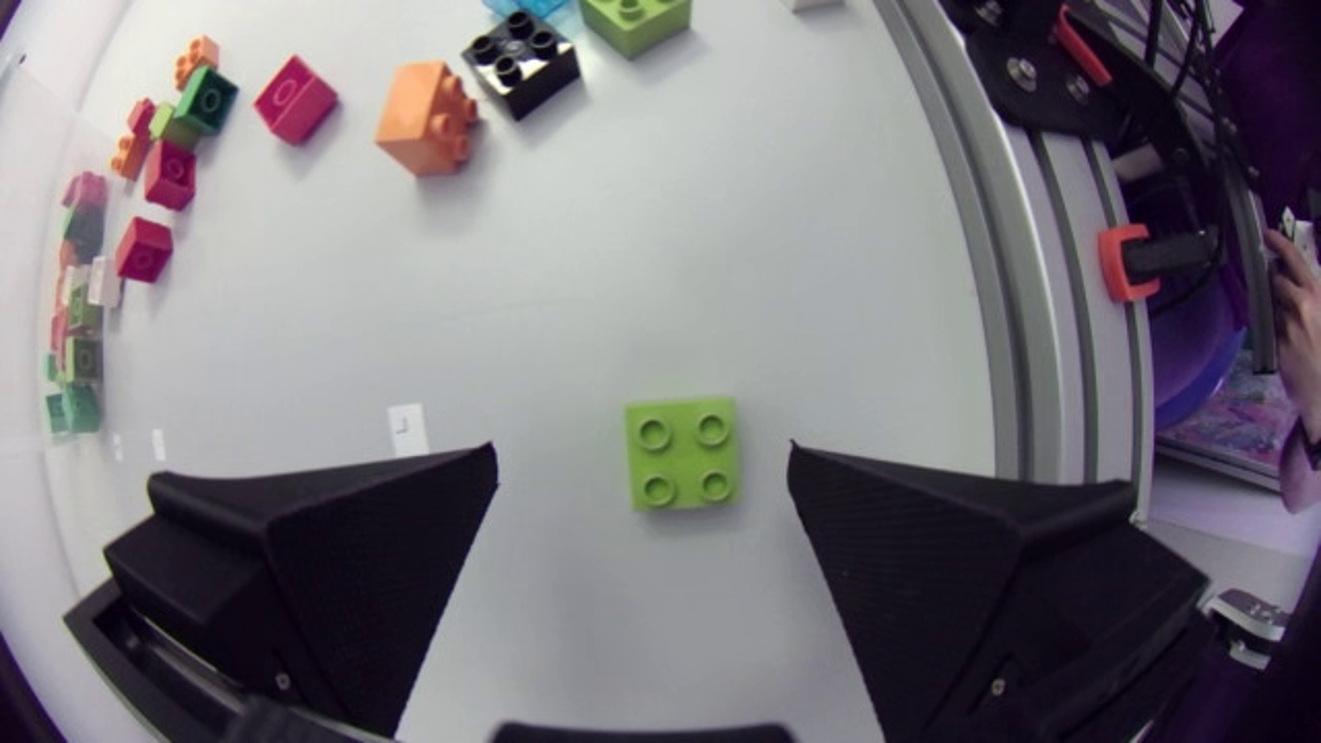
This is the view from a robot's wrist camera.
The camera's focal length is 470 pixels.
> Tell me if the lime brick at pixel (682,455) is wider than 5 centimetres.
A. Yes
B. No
B. No
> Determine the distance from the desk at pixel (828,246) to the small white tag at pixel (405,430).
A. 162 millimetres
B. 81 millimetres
A. 162 millimetres
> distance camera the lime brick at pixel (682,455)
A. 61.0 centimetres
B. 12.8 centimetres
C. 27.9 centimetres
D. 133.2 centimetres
B. 12.8 centimetres
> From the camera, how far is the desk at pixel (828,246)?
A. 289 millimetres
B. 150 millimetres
B. 150 millimetres
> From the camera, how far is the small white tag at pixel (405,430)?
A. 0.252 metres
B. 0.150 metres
B. 0.150 metres
